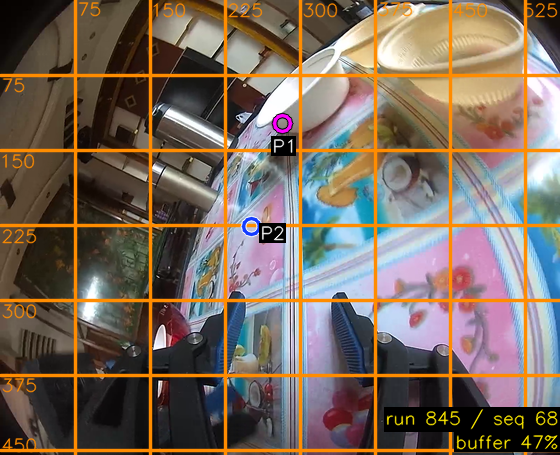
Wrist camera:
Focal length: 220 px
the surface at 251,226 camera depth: 27cm
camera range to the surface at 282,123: 21cm
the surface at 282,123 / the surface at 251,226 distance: 13cm
